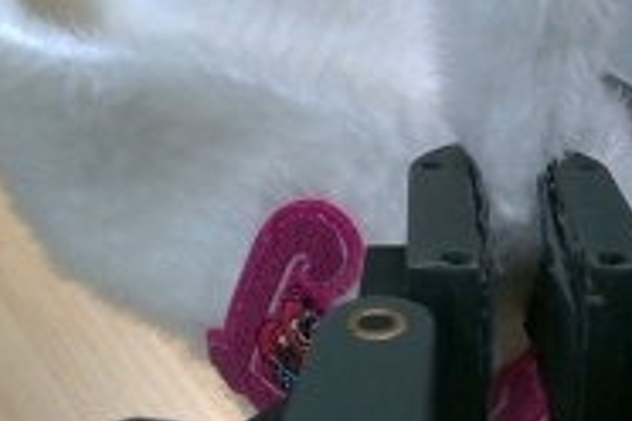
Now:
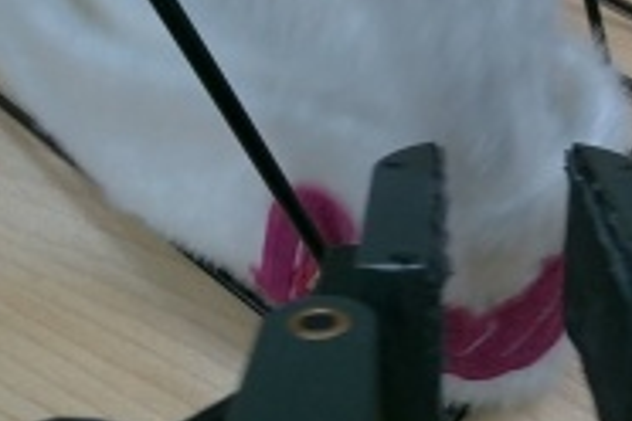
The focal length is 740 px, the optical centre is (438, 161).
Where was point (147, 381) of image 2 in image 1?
out of view
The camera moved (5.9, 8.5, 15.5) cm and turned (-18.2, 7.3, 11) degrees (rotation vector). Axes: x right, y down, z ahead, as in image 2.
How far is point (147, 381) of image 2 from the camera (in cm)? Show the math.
Match in image 1: out of view, so can't triangulate
Depth: about 17.7 cm
